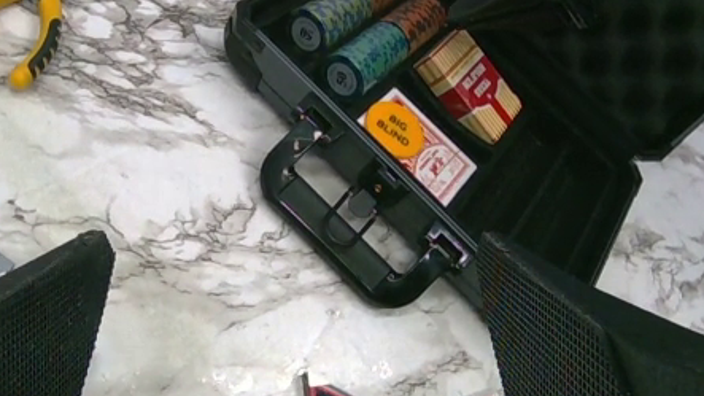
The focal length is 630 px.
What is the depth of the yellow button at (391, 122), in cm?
46.8
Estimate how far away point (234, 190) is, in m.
0.42
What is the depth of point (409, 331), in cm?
41.9
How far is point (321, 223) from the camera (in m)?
0.41
